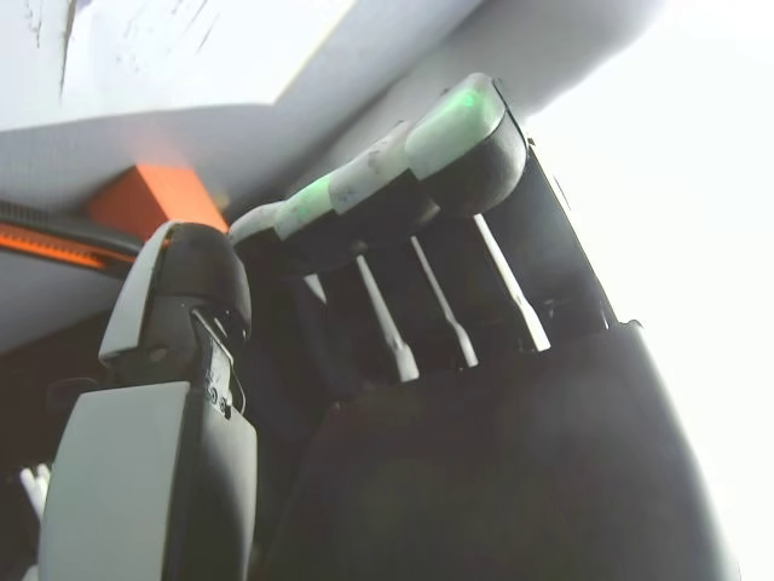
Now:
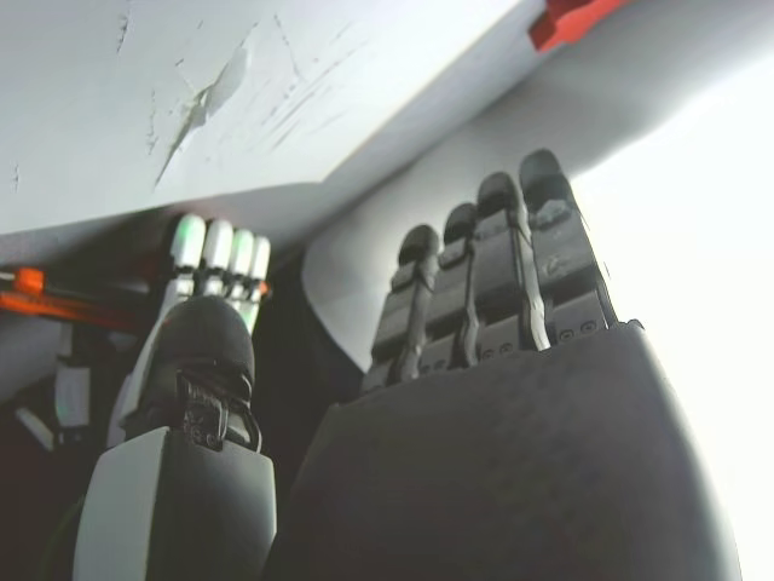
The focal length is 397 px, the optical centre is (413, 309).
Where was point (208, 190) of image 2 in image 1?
[134, 104]
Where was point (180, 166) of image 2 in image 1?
[86, 66]
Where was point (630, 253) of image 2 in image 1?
[617, 185]
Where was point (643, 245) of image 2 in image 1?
[631, 174]
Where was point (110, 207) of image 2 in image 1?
[18, 117]
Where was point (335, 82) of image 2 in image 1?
out of view
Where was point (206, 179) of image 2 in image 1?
[126, 88]
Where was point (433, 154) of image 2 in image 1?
[407, 82]
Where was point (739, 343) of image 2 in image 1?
[731, 279]
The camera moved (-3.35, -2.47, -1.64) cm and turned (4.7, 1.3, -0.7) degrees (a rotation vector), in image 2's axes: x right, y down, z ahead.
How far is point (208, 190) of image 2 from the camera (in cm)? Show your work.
Match in image 1: (134, 104)
Lens distortion: small
With the camera's turn undone = (134, 104) rotated by (-4.7, -1.3, 0.7) degrees = (134, 137)
Shift in x = 134 - 208 = -74 px
Pixels from centre = 134 - 413 = -279 px
Depth = (focal length * move right - pixels from centre * move ahead) / shift = (397 * (-3.35) - (-279) * (-1.64)) / (-74) = (-1329.95 - 457.56) / (-74) = -1787.51 / (-74) = 24.2 cm
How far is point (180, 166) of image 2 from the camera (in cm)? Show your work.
Match in image 1: (86, 66)
Lens distortion: too large to triangulate
Depth by eye ~ 19.0 cm
